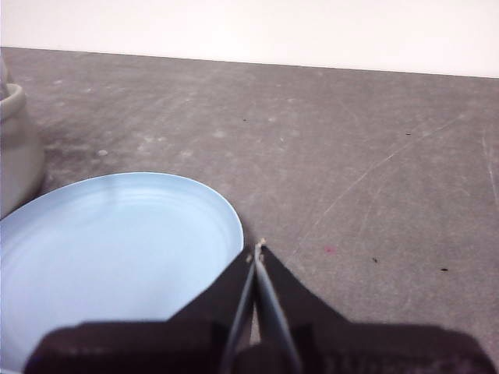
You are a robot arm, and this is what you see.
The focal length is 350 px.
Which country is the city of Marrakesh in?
Morocco

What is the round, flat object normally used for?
Serving food

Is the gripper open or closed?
Closed, or nearly so

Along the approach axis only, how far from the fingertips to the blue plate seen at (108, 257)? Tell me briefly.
5.1 in in the pointing direction.

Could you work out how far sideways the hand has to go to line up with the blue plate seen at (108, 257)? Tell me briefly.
About 4.6 in to the left.

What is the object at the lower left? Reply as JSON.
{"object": "light blue plate"}

